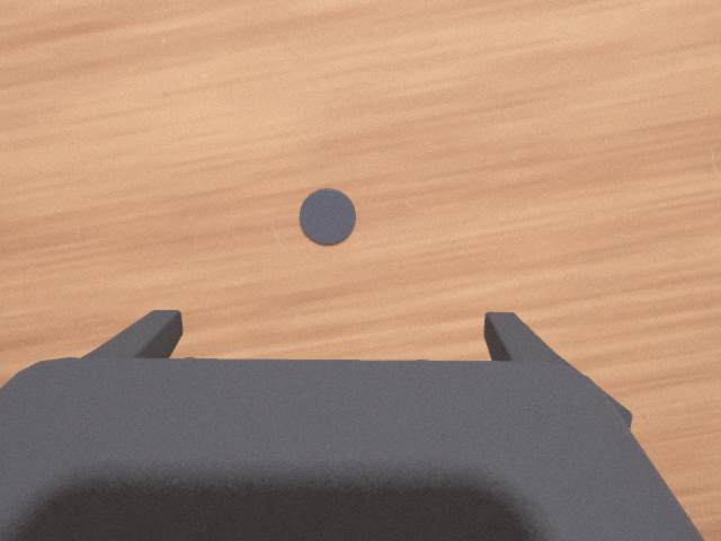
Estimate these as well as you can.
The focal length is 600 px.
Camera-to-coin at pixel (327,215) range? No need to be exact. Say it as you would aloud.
Two hundred fifty-six millimetres.
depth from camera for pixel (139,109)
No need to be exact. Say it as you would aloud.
Two hundred forty-one millimetres.
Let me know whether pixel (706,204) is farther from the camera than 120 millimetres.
Yep.
